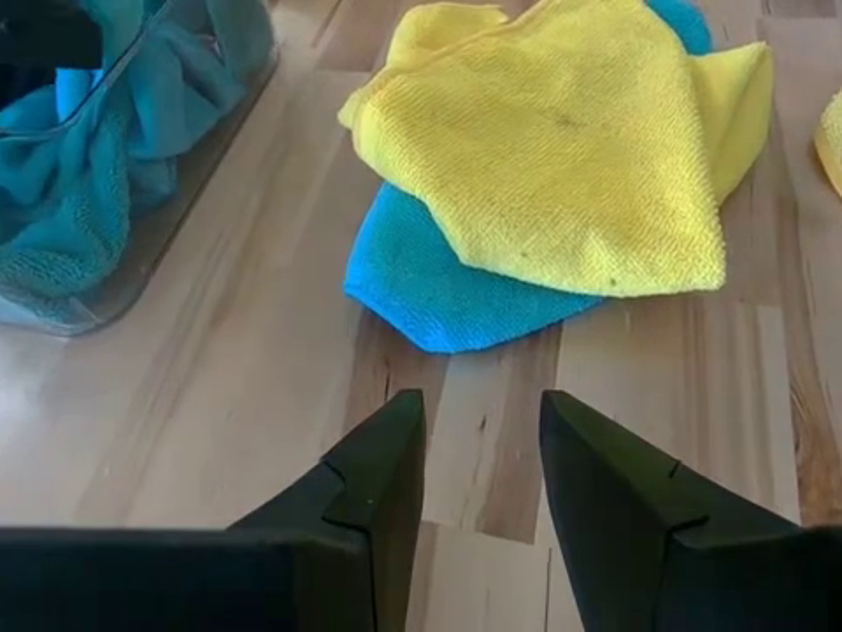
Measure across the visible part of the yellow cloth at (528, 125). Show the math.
True size ≈ 16.8 cm
Edges: (371, 82), (738, 183)
Size in pixels = sqrt((738 - 371)^2 + (183 - 82)^2) = 381 px
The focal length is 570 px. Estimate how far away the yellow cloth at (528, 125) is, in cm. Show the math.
Distance = focal length * true size / size in pixels = 570 * 16.8 / 381 = 25.1 cm
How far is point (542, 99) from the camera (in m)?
0.25
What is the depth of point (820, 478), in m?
0.20
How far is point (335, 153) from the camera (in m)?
0.31
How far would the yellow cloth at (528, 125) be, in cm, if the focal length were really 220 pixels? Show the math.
Distance = focal length * true size / size in pixels = 220 * 16.8 / 381 = 9.7 cm
